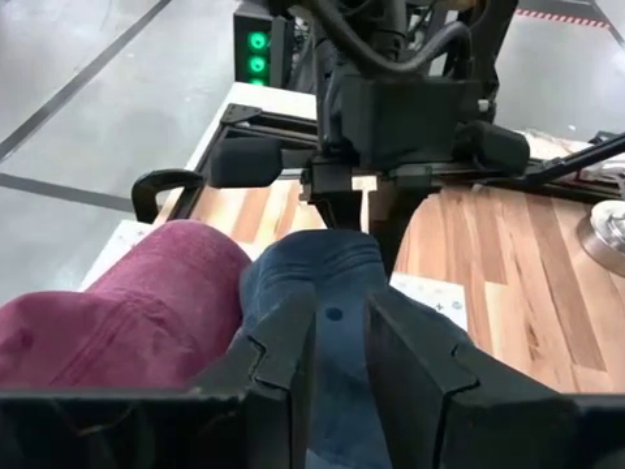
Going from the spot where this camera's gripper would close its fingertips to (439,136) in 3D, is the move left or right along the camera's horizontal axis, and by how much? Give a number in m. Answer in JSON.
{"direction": "right", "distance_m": 0.054}

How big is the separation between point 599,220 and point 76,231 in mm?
1638

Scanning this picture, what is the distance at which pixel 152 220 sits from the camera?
0.60m

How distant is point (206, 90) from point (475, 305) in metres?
2.15

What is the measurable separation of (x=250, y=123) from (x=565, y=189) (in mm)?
535

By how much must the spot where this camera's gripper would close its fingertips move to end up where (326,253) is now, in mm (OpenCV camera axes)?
(0, -9, 146)

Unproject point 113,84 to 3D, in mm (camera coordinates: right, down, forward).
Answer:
(-1086, -823, 2272)

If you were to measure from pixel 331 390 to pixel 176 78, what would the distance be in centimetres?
248.9

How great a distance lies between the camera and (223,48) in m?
2.67

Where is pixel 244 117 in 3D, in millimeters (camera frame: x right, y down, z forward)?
(-118, -200, 723)

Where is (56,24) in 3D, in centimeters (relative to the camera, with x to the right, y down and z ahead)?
(-164.5, -135.2, 265.4)

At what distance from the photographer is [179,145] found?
2.00 metres

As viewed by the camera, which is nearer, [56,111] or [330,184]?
[330,184]

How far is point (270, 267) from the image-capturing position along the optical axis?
0.26 metres

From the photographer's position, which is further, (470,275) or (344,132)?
(470,275)

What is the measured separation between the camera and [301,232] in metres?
0.27

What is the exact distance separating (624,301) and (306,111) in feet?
1.90

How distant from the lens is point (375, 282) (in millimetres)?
250

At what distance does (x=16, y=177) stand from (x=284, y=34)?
1.26 m

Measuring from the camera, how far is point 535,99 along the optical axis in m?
2.48

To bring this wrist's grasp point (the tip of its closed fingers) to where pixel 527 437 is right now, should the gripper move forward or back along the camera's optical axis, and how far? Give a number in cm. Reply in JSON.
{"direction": "back", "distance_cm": 6.7}

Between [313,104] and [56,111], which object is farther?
[56,111]

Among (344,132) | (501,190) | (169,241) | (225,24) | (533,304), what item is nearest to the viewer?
(344,132)

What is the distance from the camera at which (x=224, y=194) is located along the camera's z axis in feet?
2.03

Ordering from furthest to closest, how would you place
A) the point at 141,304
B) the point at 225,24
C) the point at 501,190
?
the point at 225,24, the point at 501,190, the point at 141,304

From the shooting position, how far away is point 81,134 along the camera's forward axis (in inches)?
77.28

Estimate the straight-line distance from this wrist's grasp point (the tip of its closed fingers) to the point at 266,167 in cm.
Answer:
14.1
